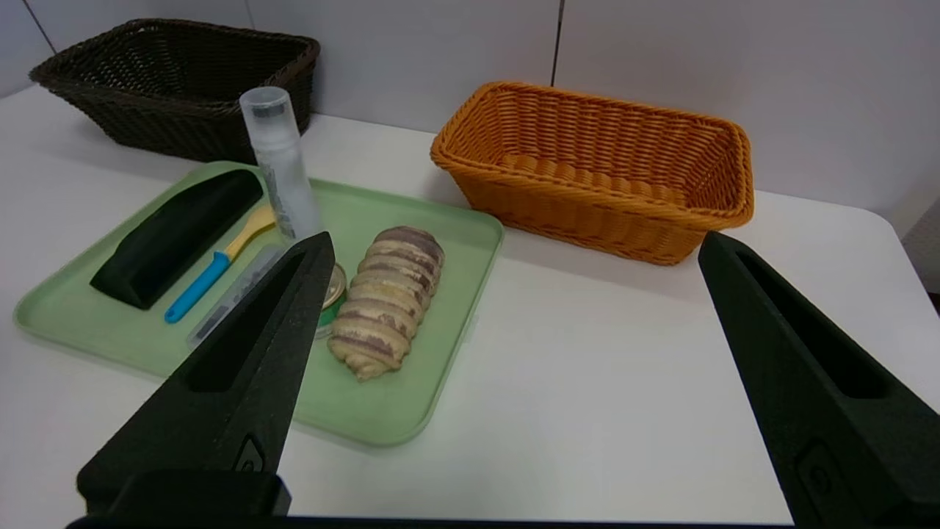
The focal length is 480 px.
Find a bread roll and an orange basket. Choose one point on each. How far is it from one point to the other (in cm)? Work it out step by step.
Bread roll: pixel (387, 297), depth ≈ 37.5 cm
Orange basket: pixel (599, 173), depth ≈ 57.5 cm
Offset across the image ≈ 25.9 cm
Depth offset = 57.5 - 37.5 = 20.0 cm
Total distance = sqrt(offset across the image^2 + depth offset^2) = sqrt(25.9^2 + 20.0^2) = 32.7 cm
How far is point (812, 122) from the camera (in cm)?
50.0
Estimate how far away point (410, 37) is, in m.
0.564
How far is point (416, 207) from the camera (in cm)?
52.6
